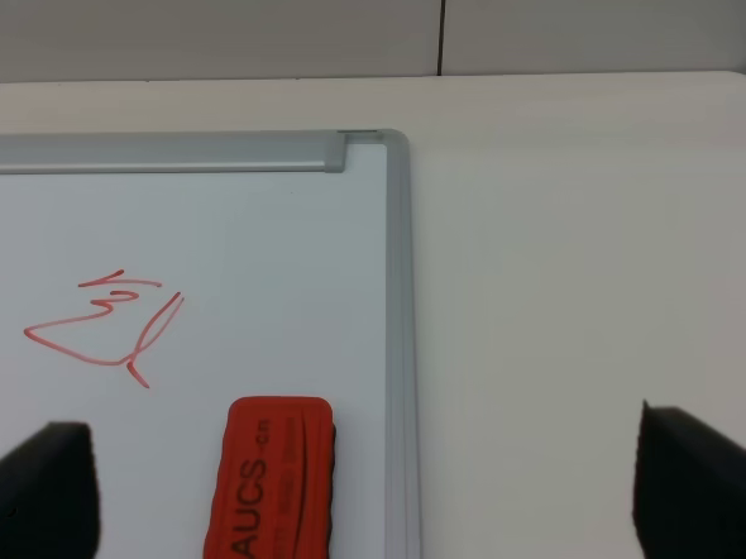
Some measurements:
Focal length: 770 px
Looking through the gripper camera, what's the vertical distance between the gripper's aim line and the eraser at (268, 476)? Answer in a sentence. I'd say 176 millimetres down.
how much further forward from the gripper tips to the scribble at (129, 362)
Tell me briefly. About 314 millimetres.
Looking at the image, how far left or right of the fingertips is the scribble at (129, 362)? Tell me briefly. Something like 124 millimetres left.
lateral delta fingertips to the eraser at (268, 476)
Tell me briefly. Best guess: 34 millimetres left.
